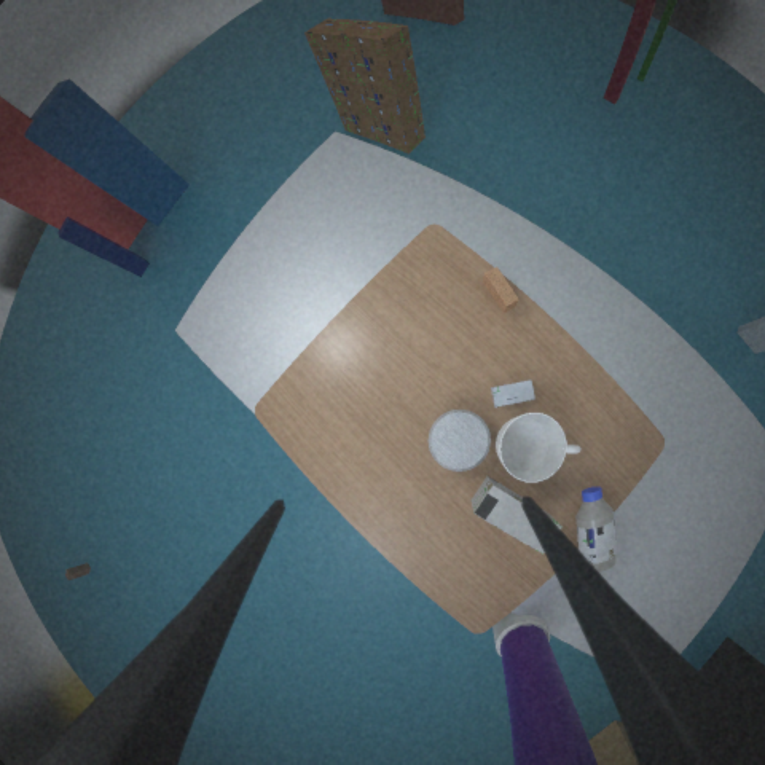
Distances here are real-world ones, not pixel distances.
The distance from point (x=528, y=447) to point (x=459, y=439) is 107 millimetres.
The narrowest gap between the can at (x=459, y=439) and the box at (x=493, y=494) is 25 millimetres.
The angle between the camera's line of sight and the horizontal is 77 deg.
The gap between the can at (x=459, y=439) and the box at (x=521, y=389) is 26 millimetres.
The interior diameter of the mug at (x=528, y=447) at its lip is 85 millimetres.
